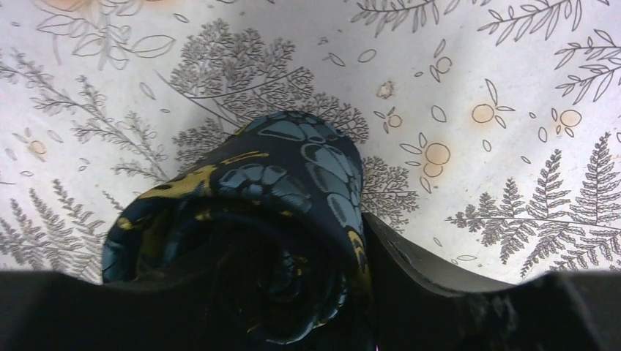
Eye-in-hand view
The lateral correction needed for the fabric seen at x=464, y=85 is to the right.
The forward distance from the fingertips along the gripper's pointing direction to the fabric seen at x=464, y=85 is 1.1 inches.
